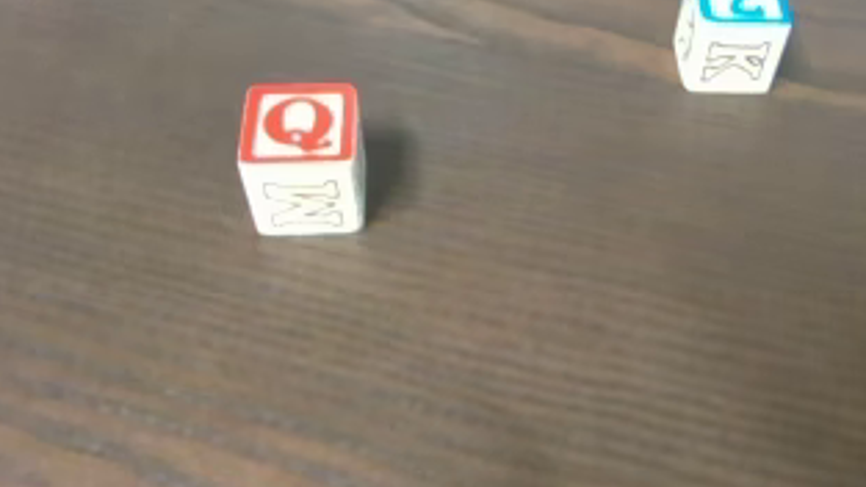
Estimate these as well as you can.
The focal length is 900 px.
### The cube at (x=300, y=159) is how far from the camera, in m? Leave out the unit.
0.234

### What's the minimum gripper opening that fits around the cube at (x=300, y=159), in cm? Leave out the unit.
3.2

